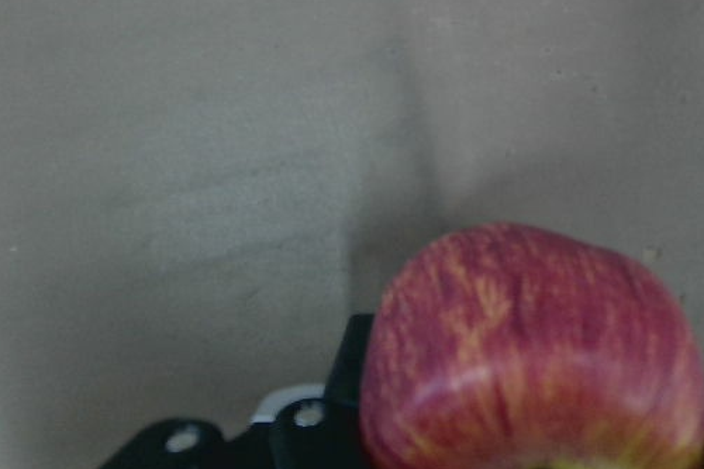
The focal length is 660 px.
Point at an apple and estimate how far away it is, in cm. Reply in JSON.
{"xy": [532, 352], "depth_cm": 9.9}
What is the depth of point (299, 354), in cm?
16.5
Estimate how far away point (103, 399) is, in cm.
16.5
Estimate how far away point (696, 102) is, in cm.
16.1
